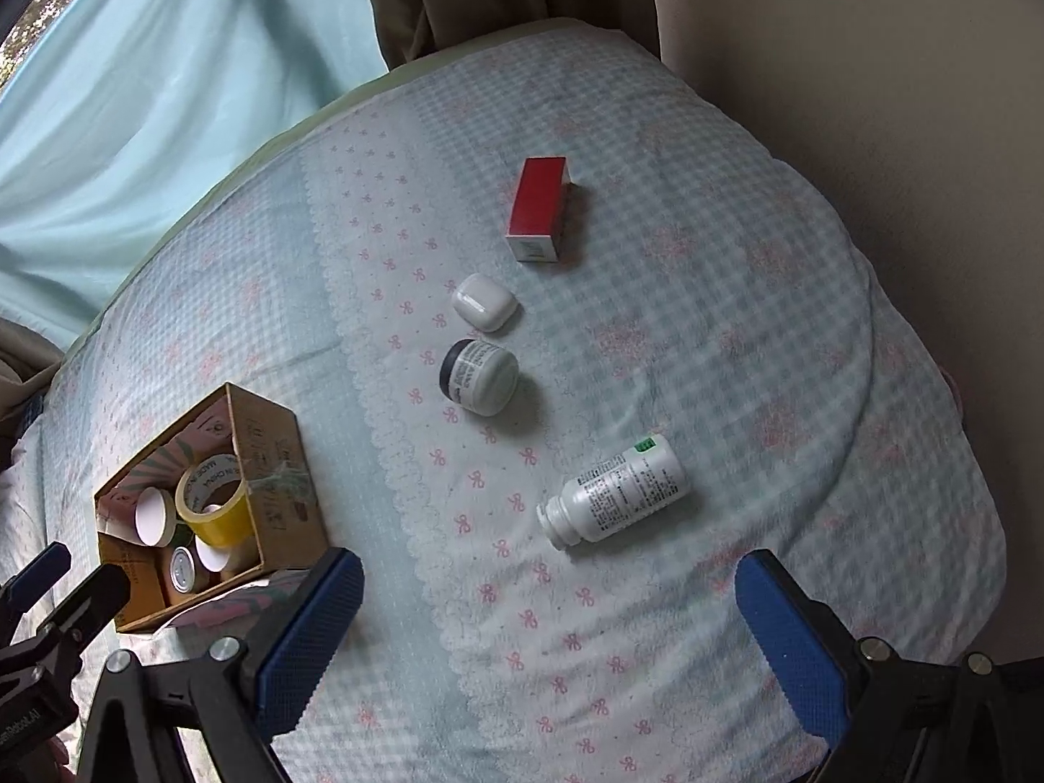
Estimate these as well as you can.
(1) Is the white plastic bottle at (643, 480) narrow enough to fit between gripper fingers opened all the way to 2.5 centimeters?
a. Yes
b. No
Solution: b. No
(2) How should the white plastic bottle at (643, 480) be displaced, using the camera's left/right, up/down and forward/back directions, so that it sits where the red box at (538, 203) is?
a. 7.3 centimeters to the left, 24.1 centimeters up, 7.4 centimeters forward
b. 7.3 centimeters to the left, 24.1 centimeters down, 7.4 centimeters forward
c. 7.3 centimeters to the right, 24.1 centimeters down, 7.4 centimeters forward
d. 7.3 centimeters to the right, 24.1 centimeters up, 7.4 centimeters forward
Solution: a. 7.3 centimeters to the left, 24.1 centimeters up, 7.4 centimeters forward
